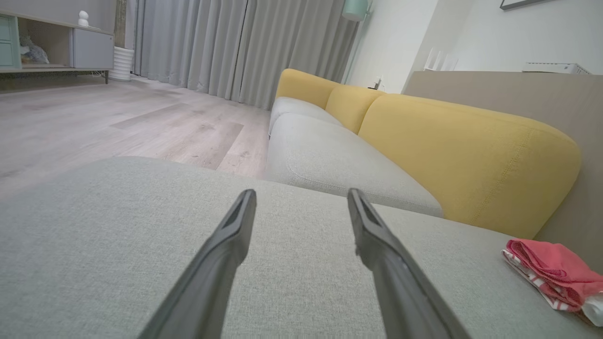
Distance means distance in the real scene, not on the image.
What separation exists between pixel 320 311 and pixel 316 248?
86mm

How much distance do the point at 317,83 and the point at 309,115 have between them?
118.1 centimetres

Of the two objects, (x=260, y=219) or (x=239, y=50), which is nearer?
(x=260, y=219)

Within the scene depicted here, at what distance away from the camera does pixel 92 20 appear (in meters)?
2.208

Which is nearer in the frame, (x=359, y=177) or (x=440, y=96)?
(x=359, y=177)

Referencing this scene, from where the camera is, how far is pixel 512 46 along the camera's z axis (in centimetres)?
126.2

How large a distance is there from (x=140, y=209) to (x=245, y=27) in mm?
3585

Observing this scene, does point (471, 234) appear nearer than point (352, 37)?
Yes

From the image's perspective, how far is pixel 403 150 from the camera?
1.112 meters

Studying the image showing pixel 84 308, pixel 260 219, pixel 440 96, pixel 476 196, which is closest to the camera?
pixel 84 308

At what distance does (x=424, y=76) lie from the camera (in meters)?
1.606

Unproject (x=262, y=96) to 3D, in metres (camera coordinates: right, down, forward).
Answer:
(-0.588, -1.272, 3.504)

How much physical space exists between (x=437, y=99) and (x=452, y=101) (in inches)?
5.60

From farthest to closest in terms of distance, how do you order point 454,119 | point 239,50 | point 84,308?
point 239,50 → point 454,119 → point 84,308

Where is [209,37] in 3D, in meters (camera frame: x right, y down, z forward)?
(-1.259, -1.953, 3.102)

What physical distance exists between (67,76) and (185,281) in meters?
3.194

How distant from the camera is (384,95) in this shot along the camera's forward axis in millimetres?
1553

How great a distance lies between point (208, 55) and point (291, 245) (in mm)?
3668

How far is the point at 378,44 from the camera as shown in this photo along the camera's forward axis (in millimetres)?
2473

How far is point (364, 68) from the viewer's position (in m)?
2.705

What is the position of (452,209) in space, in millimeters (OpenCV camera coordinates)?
(510, 101, 766)

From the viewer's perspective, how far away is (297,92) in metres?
2.739

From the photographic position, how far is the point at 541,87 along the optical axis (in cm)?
84.7
